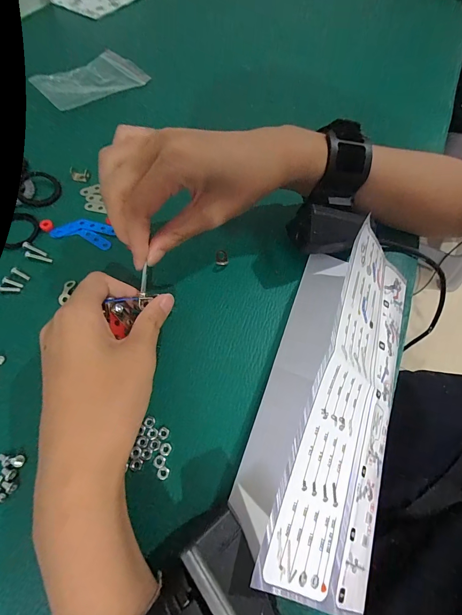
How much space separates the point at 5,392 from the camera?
0.209 meters

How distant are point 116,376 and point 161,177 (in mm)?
115

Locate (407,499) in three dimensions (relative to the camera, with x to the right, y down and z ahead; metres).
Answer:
(0.176, 0.191, 0.316)

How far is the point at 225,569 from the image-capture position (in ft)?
0.476

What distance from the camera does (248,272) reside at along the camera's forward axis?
26.8cm

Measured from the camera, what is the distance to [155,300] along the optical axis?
216 millimetres

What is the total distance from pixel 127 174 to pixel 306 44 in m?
1.025

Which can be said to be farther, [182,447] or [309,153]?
[309,153]

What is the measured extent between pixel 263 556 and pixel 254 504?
0.049 metres

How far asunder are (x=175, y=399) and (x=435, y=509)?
281 mm

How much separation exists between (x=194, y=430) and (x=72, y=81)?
428 millimetres

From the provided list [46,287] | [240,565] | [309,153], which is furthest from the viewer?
[46,287]

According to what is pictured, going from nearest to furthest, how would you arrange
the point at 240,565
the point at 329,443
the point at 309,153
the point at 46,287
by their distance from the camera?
the point at 240,565
the point at 329,443
the point at 309,153
the point at 46,287

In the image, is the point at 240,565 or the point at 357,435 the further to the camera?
the point at 357,435

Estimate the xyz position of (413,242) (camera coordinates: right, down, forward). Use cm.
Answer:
(17.0, -6.1, 29.5)

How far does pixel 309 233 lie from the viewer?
231 millimetres

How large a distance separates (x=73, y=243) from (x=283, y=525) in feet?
0.837

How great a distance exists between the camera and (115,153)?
19.7 centimetres

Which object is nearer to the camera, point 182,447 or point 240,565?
point 240,565

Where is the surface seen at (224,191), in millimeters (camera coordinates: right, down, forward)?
(-5, -75, 204)

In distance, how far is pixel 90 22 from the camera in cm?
49.0

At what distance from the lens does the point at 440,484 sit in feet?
1.012

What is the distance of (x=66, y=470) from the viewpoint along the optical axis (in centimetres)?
13.7
